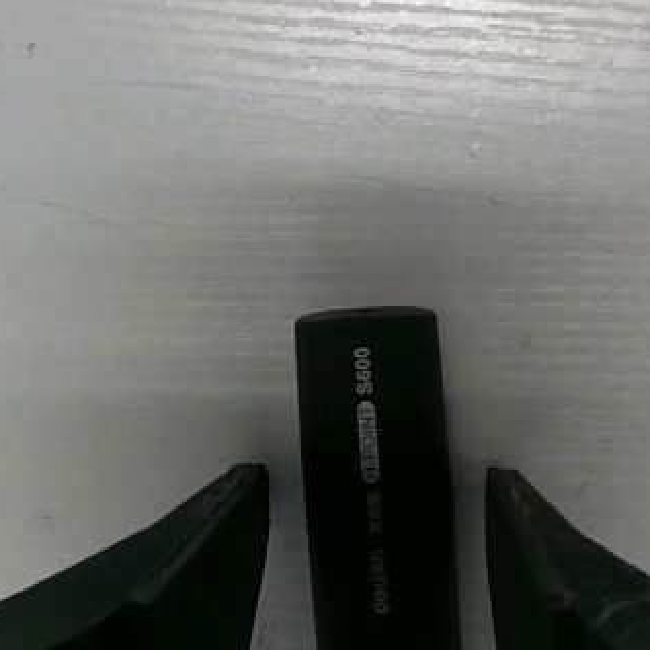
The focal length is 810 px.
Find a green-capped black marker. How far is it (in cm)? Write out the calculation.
Pixel: (378, 484)
Opposite edges: (312, 581), (453, 572)
Apparent size = √((453 - 312)² + (581 - 572)²) = 141 px
Physical size ≈ 2.6 cm
Depth = focal length · physical size / apparent size = 810 · 2.6 / 141 = 14.9 cm
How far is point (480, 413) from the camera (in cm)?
14.6
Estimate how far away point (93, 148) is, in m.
0.134
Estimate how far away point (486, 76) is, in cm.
12.9
